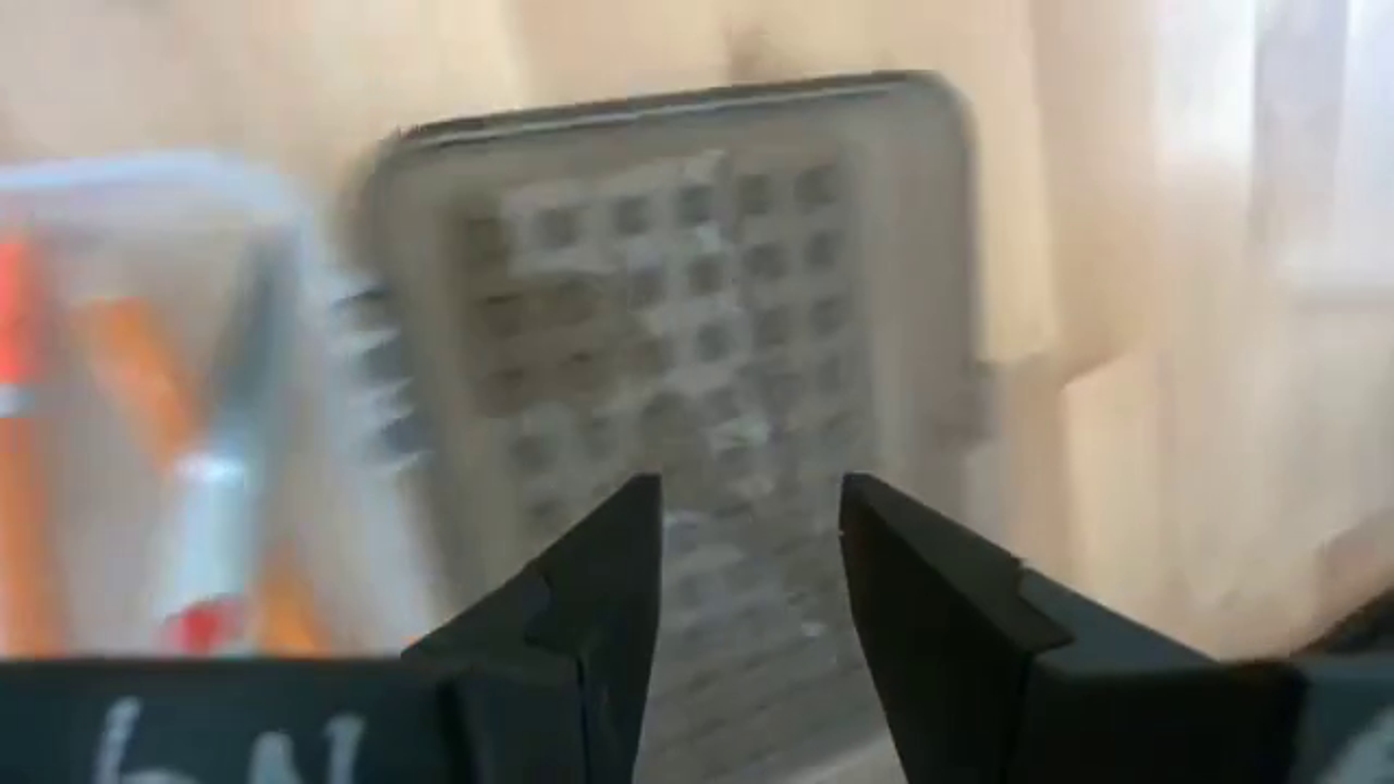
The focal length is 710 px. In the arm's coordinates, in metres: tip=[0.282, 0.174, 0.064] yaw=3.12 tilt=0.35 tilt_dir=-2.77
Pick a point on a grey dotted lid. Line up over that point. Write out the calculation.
Grey dotted lid: at (678, 305)
Spot straight below the gripper: (632, 399)
Offset right in the image ≈ 0.014 m
Offset up in the image ≈ 0.023 m
Image right, in the arm's axes = (cos(yaw), sin(yaw)) = (cos(3.12), sin(3.12)) = (-1.000, 0.022)
Image up, in the arm's axes = (-sin(yaw), cos(yaw)) = (-0.022, -1.000)
Move = offset right × image right + offset up × image up = 0.014 × (-1.000, 0.022) + 0.023 × (-0.022, -1.000) = (-0.015, -0.023) m
Target = tip + move = (0.282, 0.174) + (-0.015, -0.023) = (0.267, 0.151) m
Length of the move = √((-0.015)² + (-0.023)²) = 0.027 m
Lined up already (within 0.02 m)? 0.027 ≥ 0.02, so no
